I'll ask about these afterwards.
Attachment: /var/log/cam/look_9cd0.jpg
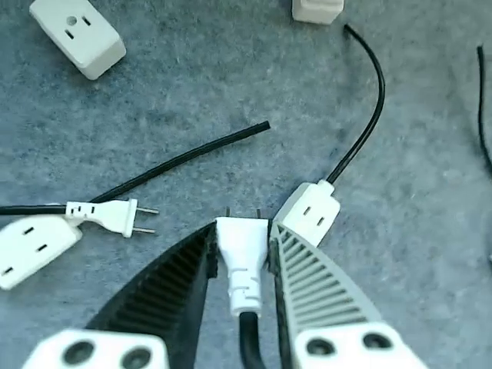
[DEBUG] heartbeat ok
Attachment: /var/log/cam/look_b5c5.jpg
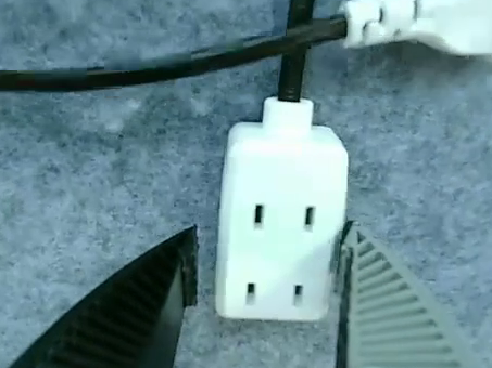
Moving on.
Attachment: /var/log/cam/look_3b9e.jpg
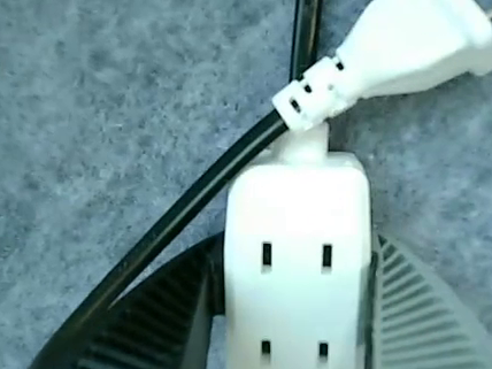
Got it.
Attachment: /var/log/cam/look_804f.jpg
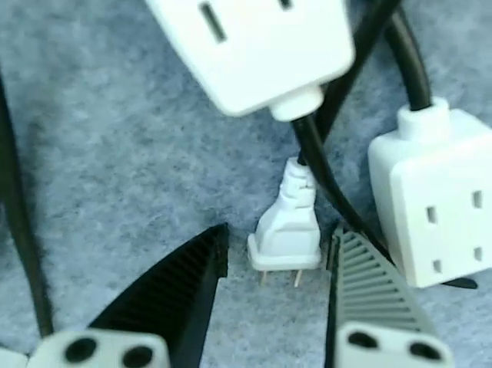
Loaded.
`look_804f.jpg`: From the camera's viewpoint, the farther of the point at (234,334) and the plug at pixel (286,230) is the point at (234,334).
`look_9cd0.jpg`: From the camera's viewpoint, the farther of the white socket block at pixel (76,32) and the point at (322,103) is the point at (322,103).
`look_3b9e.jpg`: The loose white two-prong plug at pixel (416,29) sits 8.9 cm from the camera.
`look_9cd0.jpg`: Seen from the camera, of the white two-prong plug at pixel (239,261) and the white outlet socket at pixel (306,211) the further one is the white outlet socket.
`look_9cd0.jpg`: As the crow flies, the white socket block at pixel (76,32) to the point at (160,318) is 18.0 cm.
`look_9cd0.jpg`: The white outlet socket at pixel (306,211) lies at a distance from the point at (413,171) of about 9.3 cm.
